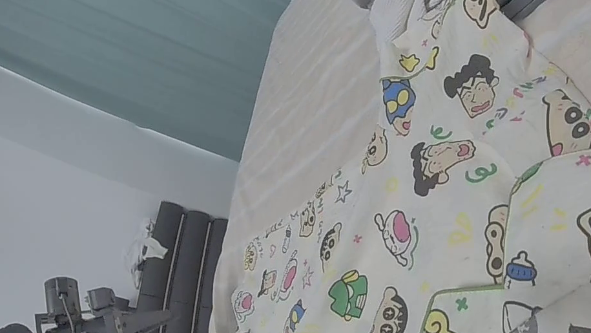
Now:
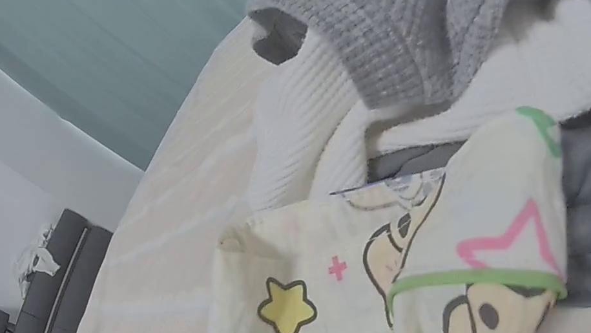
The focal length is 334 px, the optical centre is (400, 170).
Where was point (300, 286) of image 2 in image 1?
[412, 55]
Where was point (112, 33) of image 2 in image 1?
[175, 42]
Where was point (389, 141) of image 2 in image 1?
[433, 0]
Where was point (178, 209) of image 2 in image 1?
[309, 112]
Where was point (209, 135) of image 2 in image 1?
[314, 69]
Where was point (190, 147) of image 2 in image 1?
[297, 85]
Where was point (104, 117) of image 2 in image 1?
[181, 116]
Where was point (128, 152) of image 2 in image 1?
[210, 144]
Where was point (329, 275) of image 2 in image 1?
[421, 46]
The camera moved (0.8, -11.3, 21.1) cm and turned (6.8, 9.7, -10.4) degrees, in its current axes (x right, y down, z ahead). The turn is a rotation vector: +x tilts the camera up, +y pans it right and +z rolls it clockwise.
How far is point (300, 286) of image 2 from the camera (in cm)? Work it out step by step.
In image 1: (412, 55)
Lens distortion: too large to triangulate
Estimated depth ≈ 10.9 cm
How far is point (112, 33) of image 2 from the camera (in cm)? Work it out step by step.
In image 1: (175, 42)
Lens distortion: too large to triangulate
Estimated depth ≈ 115.1 cm
